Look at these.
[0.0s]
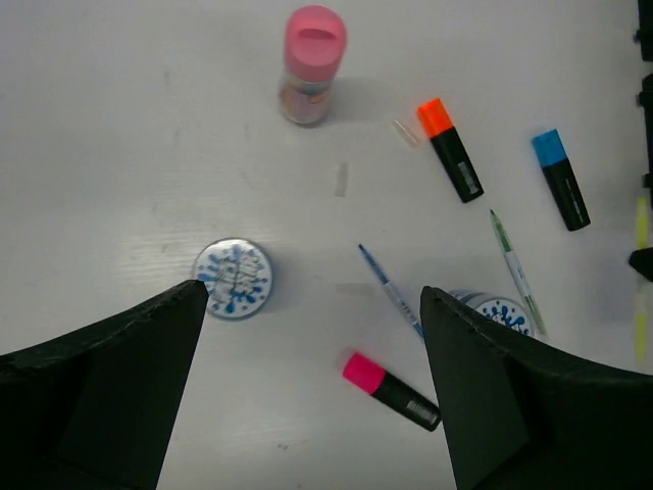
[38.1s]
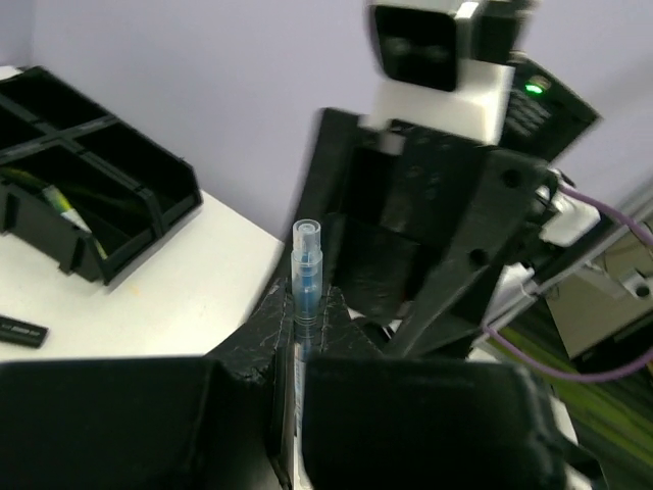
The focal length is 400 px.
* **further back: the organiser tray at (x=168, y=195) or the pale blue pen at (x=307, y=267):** the organiser tray
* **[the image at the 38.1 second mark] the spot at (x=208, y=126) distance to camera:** 28.6 in
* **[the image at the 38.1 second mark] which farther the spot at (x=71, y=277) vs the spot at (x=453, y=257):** the spot at (x=71, y=277)
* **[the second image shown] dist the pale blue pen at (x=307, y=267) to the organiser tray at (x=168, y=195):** 23.9 in
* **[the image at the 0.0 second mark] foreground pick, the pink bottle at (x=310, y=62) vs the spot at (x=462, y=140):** the pink bottle at (x=310, y=62)
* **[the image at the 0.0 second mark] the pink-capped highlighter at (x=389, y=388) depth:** 14.5 in
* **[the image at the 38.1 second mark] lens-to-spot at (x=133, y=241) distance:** 20.5 in
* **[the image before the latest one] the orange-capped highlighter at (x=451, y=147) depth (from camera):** 15.3 in
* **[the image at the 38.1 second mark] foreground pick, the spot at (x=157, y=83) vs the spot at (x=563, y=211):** the spot at (x=563, y=211)
